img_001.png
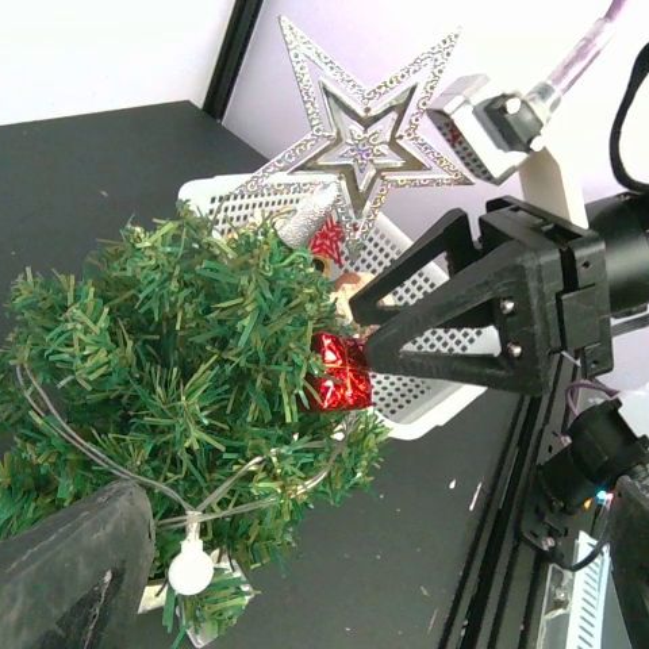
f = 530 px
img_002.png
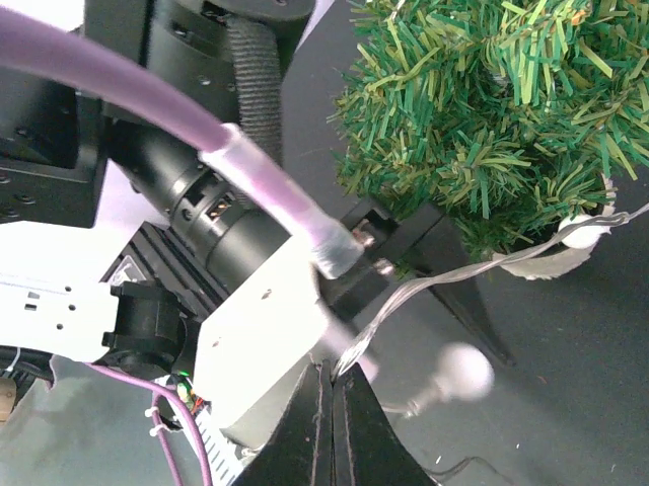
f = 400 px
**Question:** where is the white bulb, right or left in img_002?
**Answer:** right

